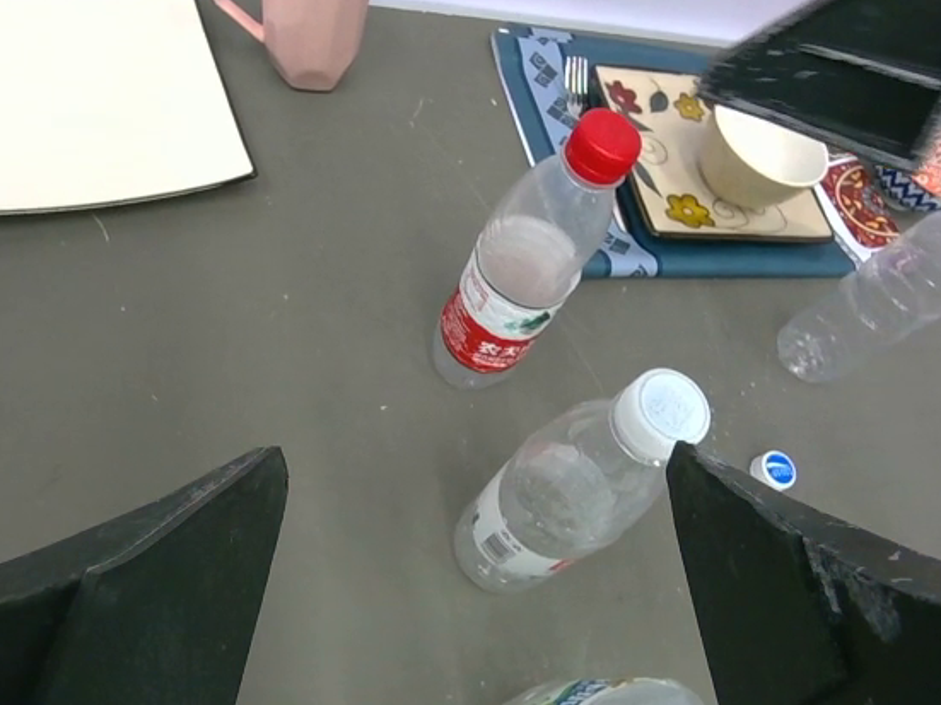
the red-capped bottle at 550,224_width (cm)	5.6
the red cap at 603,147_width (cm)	3.0
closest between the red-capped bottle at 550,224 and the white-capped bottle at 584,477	white-capped bottle
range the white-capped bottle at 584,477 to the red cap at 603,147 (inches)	5.6
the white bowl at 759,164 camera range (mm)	621
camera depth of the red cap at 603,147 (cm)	29.1
